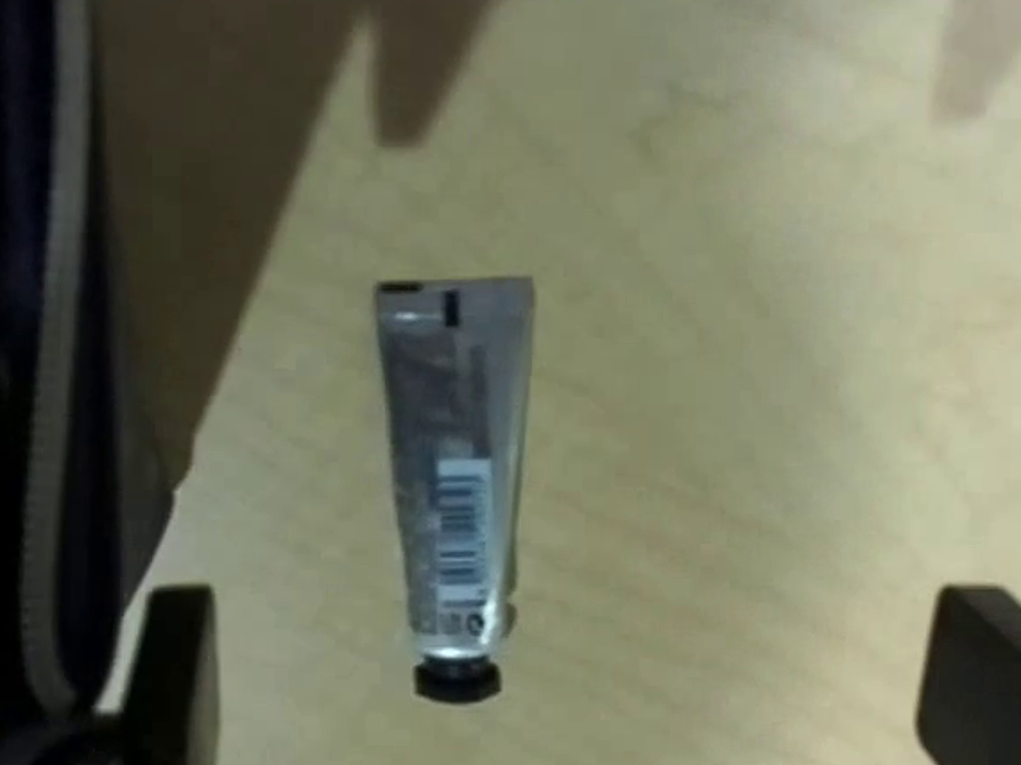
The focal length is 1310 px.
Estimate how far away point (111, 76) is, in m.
0.228
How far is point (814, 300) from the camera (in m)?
0.249
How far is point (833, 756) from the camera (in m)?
0.285
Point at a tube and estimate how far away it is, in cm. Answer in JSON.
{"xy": [461, 472], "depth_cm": 24.6}
